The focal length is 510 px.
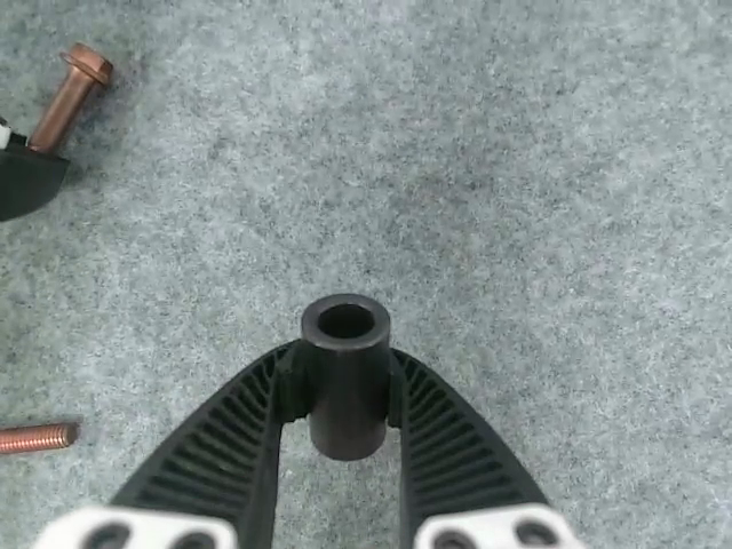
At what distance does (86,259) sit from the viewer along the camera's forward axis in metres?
0.22

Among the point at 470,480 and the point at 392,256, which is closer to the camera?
the point at 470,480

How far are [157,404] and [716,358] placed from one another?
9.14 inches

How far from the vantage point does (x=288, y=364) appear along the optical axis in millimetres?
119

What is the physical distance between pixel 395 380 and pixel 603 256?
0.14m

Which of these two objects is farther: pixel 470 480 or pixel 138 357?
pixel 138 357

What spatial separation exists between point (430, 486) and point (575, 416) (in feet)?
0.48

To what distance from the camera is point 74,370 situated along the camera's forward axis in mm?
213

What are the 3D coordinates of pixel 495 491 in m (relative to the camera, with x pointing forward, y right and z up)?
(0.084, 0.019, -0.035)

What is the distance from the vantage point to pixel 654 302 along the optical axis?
0.22m

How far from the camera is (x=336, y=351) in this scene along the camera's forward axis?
10.9cm

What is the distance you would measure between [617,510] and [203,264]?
19.8cm

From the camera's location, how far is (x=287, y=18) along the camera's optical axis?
22.6 cm

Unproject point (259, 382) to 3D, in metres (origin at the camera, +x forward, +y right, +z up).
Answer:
(0.114, -0.026, -0.024)

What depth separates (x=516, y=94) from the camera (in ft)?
0.73

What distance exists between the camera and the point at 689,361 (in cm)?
21.5

